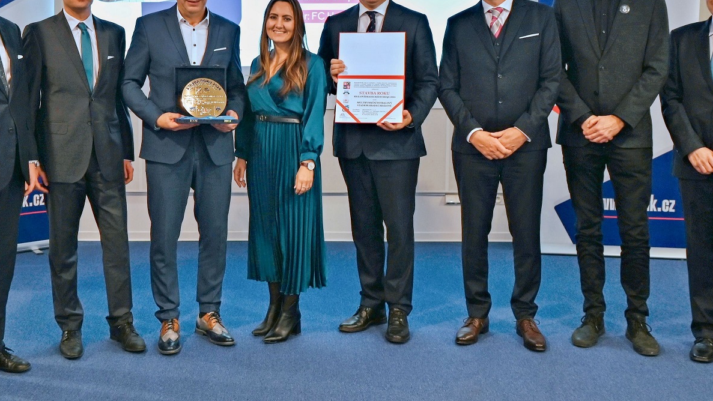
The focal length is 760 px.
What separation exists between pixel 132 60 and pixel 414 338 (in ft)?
6.34

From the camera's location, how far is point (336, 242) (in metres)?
6.09

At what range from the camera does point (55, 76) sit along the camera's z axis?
10.6 ft

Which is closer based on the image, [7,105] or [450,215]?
[7,105]

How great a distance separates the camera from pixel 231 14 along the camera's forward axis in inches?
221

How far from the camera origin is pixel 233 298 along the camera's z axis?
14.8 ft

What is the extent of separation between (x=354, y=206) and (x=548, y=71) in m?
1.11

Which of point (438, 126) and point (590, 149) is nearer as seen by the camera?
point (590, 149)

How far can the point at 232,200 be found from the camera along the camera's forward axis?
19.5 feet

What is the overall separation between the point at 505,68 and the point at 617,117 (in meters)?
0.54

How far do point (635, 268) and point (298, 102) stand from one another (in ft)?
5.86

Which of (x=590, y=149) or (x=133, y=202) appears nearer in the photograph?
(x=590, y=149)

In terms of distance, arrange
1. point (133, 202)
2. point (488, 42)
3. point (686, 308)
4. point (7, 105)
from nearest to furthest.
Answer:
point (7, 105)
point (488, 42)
point (686, 308)
point (133, 202)

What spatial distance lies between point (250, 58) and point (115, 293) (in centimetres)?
272

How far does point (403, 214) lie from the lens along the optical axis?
12.3 ft

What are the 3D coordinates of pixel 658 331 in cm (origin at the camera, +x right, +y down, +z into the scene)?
(151, 65, 415)

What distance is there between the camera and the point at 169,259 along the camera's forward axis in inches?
140

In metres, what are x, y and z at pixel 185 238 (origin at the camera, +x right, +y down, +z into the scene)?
(-1.36, 0.30, 5.95)

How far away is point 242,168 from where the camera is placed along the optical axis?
3.66 metres

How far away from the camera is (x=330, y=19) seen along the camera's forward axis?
383 centimetres

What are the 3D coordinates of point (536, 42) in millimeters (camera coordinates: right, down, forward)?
(816, -732, 3608)

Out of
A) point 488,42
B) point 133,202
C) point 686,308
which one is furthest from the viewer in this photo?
point 133,202

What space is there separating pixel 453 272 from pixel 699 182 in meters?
1.91
